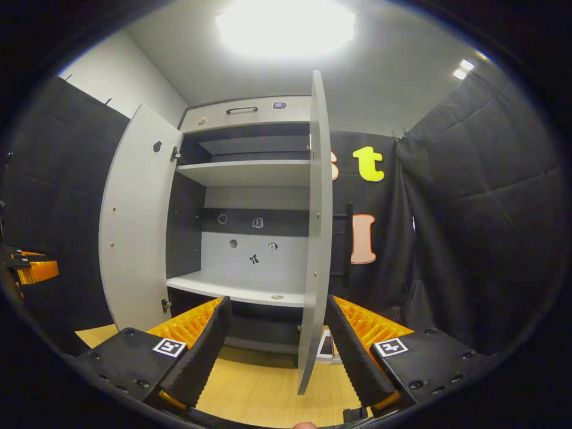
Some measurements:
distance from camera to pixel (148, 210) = 47.0 cm
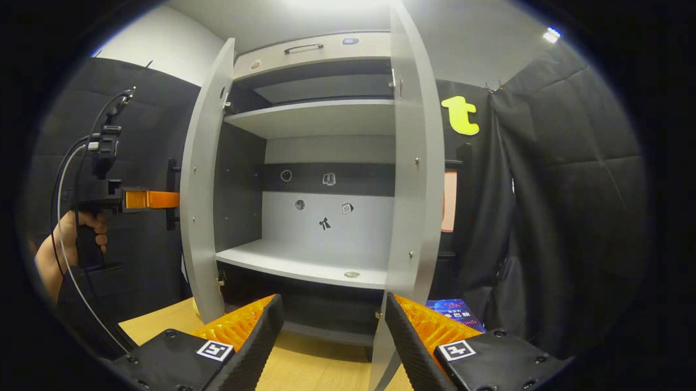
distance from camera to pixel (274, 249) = 65.5 cm
